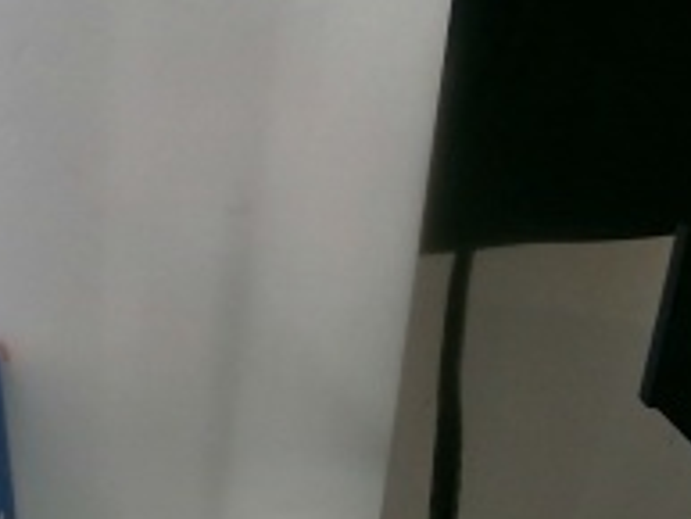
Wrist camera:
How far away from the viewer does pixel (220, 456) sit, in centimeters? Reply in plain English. Measured from the camera, pixel (220, 456) is 29.1 centimetres away.
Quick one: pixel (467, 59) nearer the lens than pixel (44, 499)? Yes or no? No
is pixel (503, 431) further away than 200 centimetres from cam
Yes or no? No
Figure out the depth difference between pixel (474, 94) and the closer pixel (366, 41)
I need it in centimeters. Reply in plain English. Depth-wise, pixel (474, 94) exceeds pixel (366, 41) by 14.5 centimetres.
